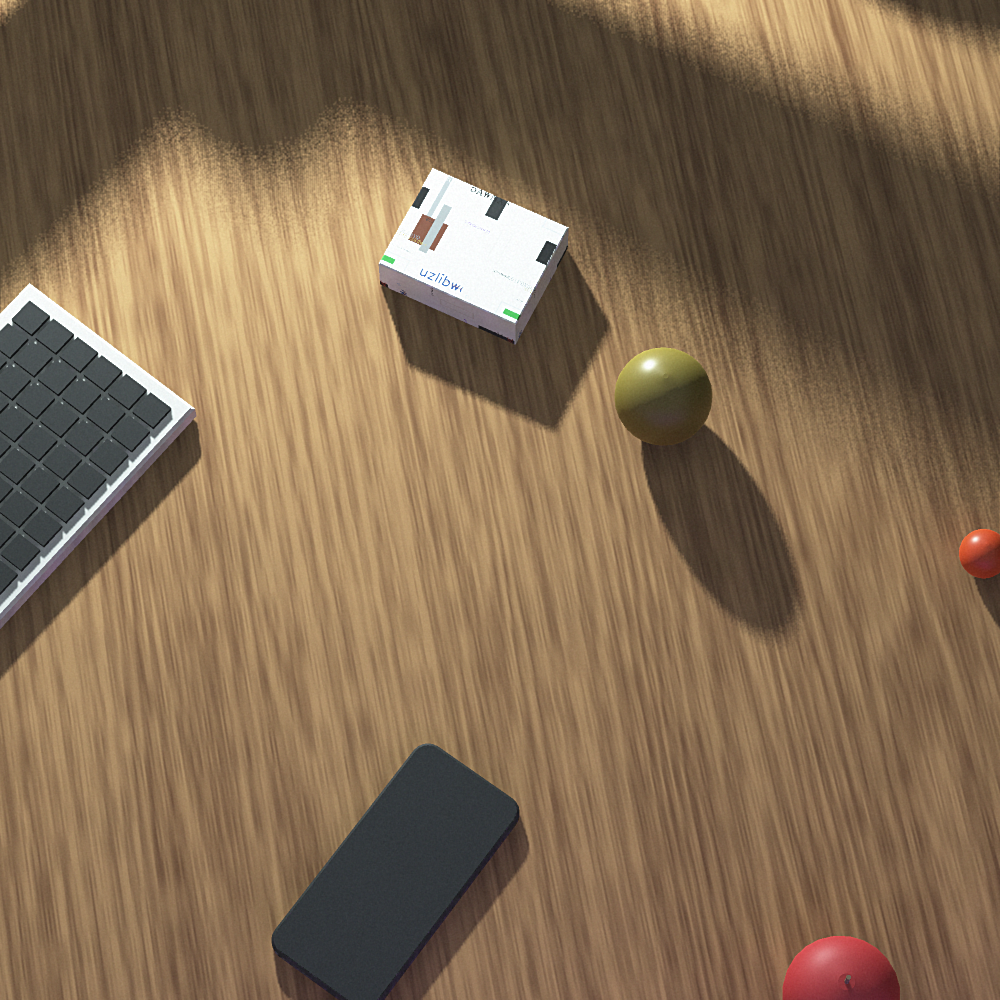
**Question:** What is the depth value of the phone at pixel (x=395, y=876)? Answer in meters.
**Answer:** 1.74m.

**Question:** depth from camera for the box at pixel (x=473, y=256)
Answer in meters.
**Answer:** 1.86m.

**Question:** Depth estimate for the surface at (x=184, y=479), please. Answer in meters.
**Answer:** 1.84m.

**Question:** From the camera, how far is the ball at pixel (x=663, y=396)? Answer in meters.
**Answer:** 1.80m.

